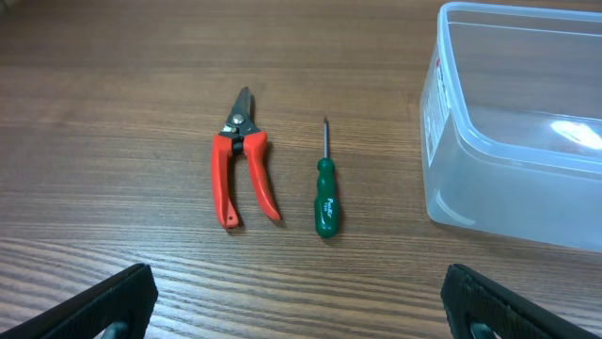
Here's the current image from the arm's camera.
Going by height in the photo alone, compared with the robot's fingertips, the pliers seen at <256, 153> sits higher.
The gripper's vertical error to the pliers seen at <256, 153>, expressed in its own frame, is 3 centimetres down.
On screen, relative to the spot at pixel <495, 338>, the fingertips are higher.
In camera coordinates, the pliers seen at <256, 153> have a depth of 27 centimetres.
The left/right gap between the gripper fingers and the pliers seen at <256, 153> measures 4 centimetres to the left.
